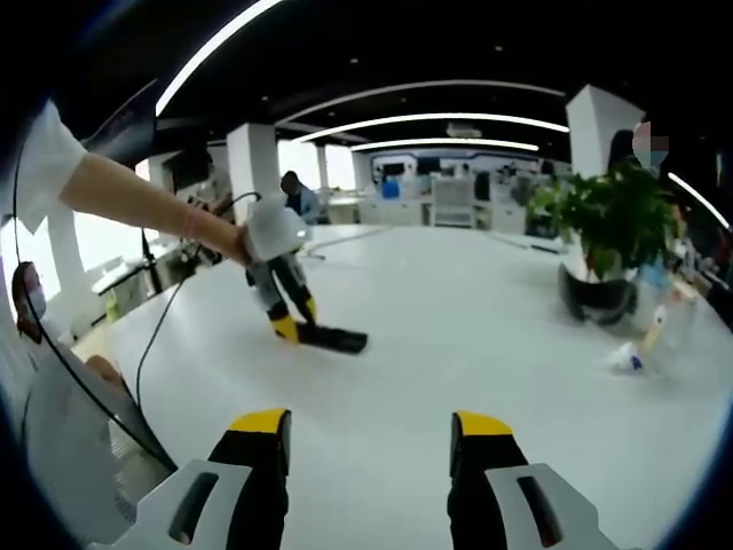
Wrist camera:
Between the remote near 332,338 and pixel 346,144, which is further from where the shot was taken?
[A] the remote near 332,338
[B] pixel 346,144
[B] pixel 346,144
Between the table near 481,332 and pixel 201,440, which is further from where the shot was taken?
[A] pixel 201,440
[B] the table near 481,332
[B] the table near 481,332
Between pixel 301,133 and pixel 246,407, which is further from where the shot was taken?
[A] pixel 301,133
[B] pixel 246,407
[A] pixel 301,133
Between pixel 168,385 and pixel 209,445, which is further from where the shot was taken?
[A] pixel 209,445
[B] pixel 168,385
[B] pixel 168,385
